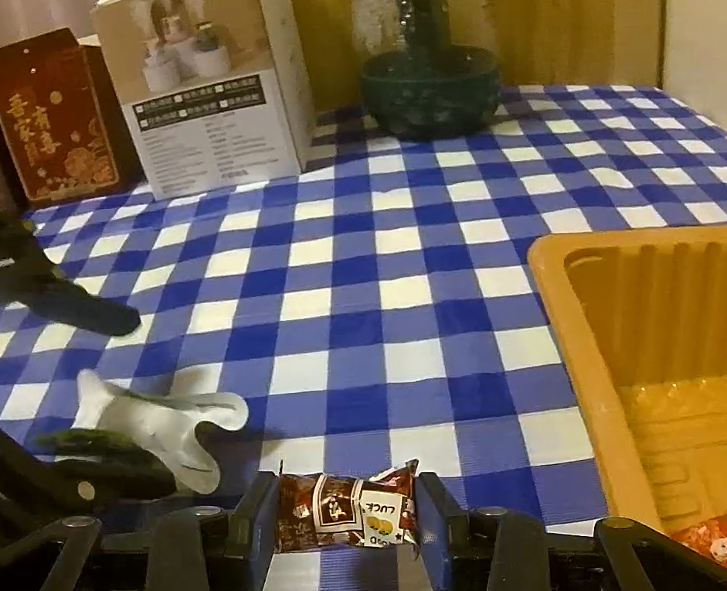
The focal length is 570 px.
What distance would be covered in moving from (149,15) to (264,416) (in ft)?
1.05

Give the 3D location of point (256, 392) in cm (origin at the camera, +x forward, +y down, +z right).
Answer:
(26.9, 4.6, -5.1)

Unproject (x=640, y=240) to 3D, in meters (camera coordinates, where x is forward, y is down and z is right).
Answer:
(0.215, -0.024, 0.112)

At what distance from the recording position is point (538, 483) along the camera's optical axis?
0.21 metres

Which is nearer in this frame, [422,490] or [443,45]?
[422,490]

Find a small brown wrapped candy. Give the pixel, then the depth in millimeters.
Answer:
(348,513), 130 millimeters

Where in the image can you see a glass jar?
(426, 52)

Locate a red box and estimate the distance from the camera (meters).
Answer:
(55, 121), 0.456 meters

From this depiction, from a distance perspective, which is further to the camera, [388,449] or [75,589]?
[388,449]

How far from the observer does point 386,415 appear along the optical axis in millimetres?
247

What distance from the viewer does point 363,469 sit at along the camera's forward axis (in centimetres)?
22.4

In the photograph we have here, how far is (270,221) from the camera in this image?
1.329 ft

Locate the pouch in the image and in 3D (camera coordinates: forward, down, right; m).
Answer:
[162, 423], at (0.229, 0.053, -0.085)

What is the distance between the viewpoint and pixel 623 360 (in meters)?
0.23

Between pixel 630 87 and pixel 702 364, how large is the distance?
45.8cm

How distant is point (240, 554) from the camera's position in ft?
0.28

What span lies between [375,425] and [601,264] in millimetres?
115

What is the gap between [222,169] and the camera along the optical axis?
461mm

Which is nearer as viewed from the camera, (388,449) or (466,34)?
(388,449)

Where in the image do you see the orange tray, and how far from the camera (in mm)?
[579,307], 186 mm

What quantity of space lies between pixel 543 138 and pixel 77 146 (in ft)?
1.36

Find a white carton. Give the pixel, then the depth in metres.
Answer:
(216, 76), 0.413 metres

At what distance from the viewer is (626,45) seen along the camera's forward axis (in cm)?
55.1
